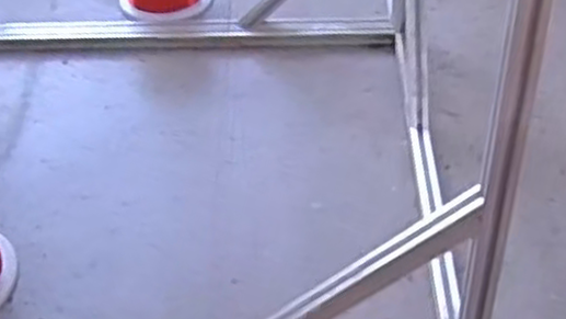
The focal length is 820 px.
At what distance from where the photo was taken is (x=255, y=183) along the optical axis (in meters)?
1.381

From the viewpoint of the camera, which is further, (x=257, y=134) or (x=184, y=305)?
(x=257, y=134)

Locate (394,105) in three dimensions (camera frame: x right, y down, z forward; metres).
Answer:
(0.196, -0.097, 1.482)

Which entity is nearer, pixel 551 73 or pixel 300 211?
pixel 300 211

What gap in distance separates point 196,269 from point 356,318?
0.253 meters

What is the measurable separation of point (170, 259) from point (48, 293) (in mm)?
189

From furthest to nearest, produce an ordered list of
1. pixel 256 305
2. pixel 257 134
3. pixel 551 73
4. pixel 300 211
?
1. pixel 551 73
2. pixel 257 134
3. pixel 300 211
4. pixel 256 305

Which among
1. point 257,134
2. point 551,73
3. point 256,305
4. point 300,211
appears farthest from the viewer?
point 551,73

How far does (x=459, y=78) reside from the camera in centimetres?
154.5

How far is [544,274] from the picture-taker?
1.218 m

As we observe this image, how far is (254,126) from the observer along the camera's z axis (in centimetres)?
148.9

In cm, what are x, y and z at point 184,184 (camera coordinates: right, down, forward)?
(-16.9, 4.3, 138.6)

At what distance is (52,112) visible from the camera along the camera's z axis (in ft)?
4.973

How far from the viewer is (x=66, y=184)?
1350 millimetres

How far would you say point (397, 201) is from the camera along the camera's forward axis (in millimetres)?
1304

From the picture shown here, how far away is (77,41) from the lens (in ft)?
5.470

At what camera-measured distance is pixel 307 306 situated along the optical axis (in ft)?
3.205

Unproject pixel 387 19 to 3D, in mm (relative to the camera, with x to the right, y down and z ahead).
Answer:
(211, -290, 1696)

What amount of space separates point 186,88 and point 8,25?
448 millimetres

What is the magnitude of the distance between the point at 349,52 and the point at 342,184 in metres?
0.404

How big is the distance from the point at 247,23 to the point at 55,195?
53.9 cm

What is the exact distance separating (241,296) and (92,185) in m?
0.345
